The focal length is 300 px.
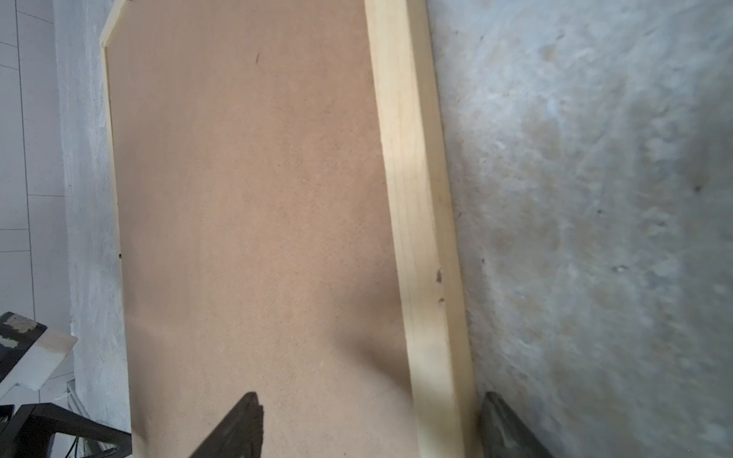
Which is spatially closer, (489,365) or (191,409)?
(489,365)

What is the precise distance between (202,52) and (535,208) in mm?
207

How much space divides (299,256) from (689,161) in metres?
0.12

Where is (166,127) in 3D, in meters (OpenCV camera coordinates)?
(-0.150, -0.071, 0.234)

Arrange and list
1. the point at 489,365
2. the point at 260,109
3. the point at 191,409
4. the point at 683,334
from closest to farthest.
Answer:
the point at 683,334 < the point at 489,365 < the point at 260,109 < the point at 191,409

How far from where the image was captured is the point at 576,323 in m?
0.08

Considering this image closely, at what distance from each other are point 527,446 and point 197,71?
0.24 m

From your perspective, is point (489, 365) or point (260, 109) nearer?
point (489, 365)

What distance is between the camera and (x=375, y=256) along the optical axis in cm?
10.9

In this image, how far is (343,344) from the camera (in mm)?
122

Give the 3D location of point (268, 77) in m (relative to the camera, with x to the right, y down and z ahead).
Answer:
(-0.045, -0.065, 0.144)

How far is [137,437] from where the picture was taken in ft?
1.03

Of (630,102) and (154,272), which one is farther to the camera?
(154,272)

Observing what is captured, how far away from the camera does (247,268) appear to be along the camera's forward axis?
6.35 inches

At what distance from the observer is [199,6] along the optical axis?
0.19m

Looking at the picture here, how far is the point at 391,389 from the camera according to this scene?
4.42 inches

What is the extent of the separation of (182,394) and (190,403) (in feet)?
0.05

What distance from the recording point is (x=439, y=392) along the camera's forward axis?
96mm

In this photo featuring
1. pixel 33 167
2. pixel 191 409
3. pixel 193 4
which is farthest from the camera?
pixel 33 167

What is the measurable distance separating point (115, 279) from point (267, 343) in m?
0.34

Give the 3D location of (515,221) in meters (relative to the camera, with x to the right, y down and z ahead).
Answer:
(0.044, -0.002, 0.087)

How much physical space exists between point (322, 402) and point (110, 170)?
0.39m

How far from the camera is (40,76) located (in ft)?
2.02
